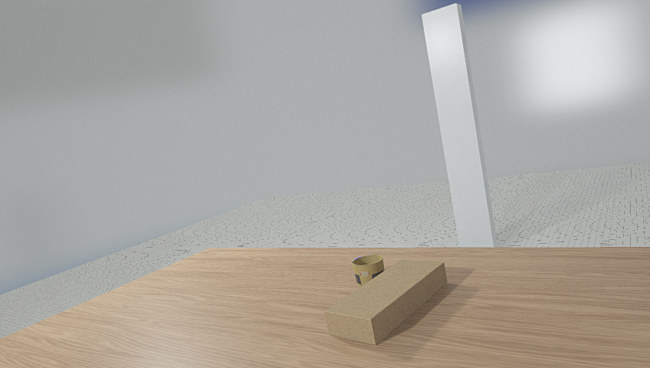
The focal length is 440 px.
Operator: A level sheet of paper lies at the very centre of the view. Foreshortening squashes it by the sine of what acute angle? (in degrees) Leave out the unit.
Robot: 7
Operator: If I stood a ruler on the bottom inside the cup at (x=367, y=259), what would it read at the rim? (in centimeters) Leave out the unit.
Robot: 2.9
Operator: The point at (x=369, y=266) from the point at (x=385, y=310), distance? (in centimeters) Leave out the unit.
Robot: 14.0
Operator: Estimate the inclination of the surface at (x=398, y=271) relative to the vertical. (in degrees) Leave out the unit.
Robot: 90
